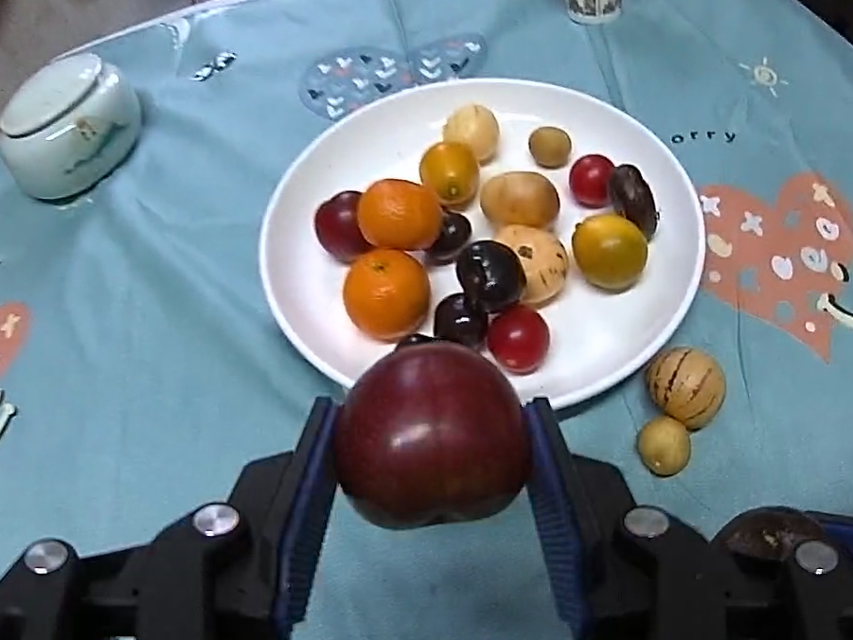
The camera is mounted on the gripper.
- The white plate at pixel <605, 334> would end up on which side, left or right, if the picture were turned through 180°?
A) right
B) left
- B) left
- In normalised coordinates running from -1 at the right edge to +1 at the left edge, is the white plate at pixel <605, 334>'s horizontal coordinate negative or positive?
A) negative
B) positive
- A) negative
